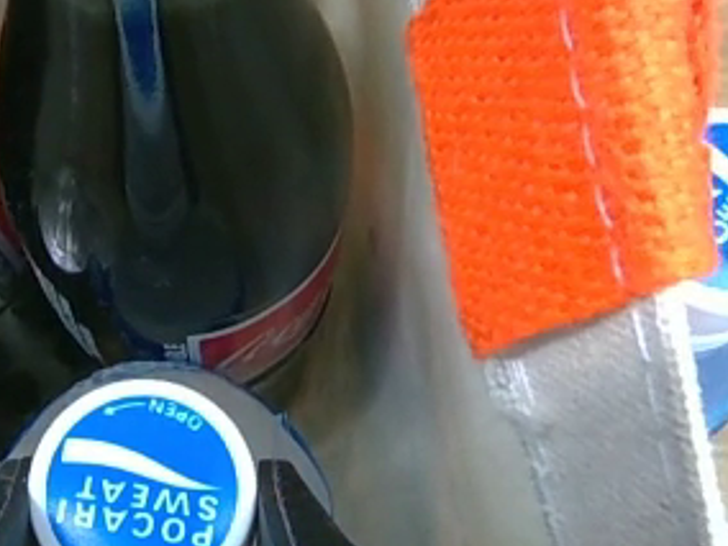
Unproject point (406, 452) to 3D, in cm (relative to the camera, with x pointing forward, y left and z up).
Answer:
(18.3, -0.7, -3.2)

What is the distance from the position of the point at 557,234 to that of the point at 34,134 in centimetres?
7.6

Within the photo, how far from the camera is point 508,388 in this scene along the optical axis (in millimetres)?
106

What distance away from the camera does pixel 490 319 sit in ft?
0.338

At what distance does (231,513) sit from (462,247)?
0.046m

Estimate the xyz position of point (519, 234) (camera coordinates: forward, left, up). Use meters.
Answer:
(0.099, -0.014, 0.003)

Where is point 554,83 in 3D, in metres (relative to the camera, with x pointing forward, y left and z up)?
(0.094, -0.016, 0.017)

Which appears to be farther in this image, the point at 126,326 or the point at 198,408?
the point at 126,326

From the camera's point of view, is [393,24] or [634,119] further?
[393,24]

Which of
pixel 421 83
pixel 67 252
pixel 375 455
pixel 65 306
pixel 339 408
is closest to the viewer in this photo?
pixel 421 83

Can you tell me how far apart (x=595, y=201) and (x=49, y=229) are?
0.300 feet

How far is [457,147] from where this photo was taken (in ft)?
0.350

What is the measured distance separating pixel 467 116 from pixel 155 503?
60 millimetres

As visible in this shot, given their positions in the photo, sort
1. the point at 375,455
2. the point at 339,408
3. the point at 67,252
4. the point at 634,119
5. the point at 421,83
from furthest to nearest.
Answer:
the point at 339,408 → the point at 375,455 → the point at 67,252 → the point at 421,83 → the point at 634,119

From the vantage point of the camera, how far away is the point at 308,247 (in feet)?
0.521

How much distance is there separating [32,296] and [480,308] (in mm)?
138

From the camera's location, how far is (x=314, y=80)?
13.5 cm

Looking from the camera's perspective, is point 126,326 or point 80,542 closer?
point 80,542

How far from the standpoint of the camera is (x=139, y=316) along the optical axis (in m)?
0.163

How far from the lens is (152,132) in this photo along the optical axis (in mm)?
124

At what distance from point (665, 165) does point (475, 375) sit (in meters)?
0.036

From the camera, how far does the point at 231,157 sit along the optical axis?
5.22 inches

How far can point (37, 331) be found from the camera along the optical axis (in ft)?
0.742
